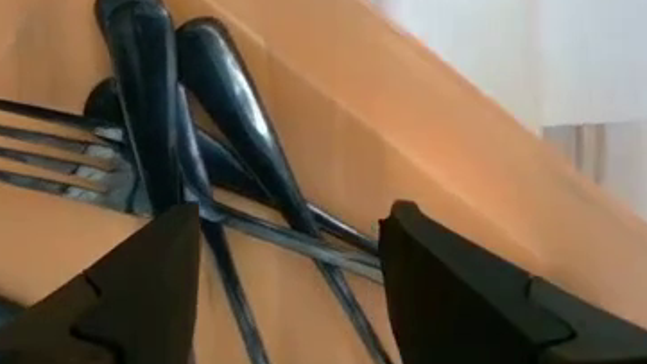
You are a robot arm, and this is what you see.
what's the real distance the spot at 491,174 to the spot at 604,275
Answer:
About 0.052 metres
what's the real distance the spot at 232,49 to the spot at 560,140
Answer:
About 0.114 metres
what's the real distance the spot at 117,162 to the spot at 599,171
Answer:
About 0.158 metres
depth from camera for the spot at 370,130
Answer:
About 0.189 metres
Can you tell if the spot at 117,162 is closer to the camera than the spot at 599,171?
Answer:
Yes
Identify the one closer to the camera: the spot at 560,140 or the spot at 232,49.
Answer:
The spot at 232,49
Depth estimate for the spot at 491,174, please.
Answer:
About 0.201 metres
